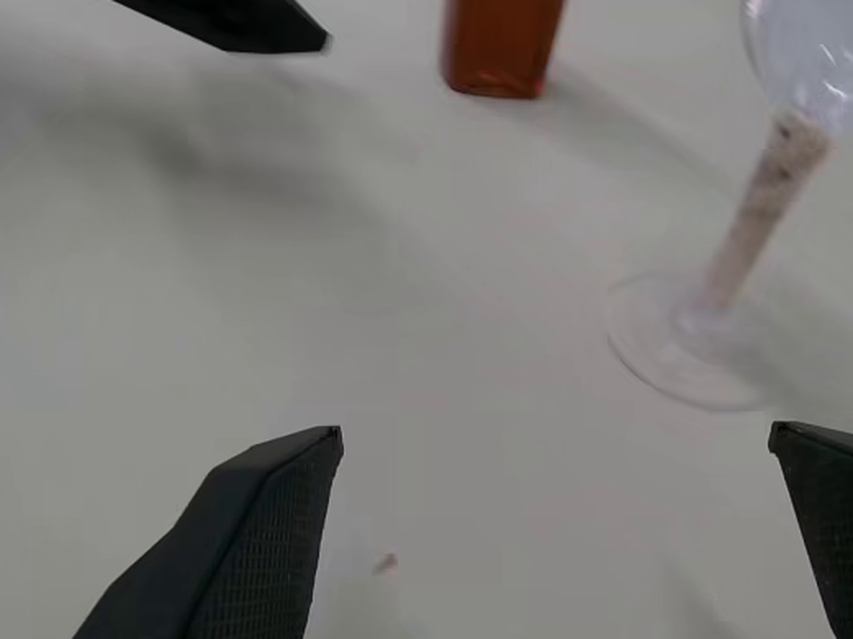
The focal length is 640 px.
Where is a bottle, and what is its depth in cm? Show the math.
Pixel: (500, 33)
Edge pixels: (444, 45), (552, 45)
Size in the image = 552 − 444 = 108 px
True size ≈ 5.2 cm
Depth = focal length × true size ÷ size in the image = 640 × 5.2 ÷ 108 = 30.8 cm
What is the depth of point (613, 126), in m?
0.320
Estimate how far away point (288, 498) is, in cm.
8.0
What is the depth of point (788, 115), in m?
0.161
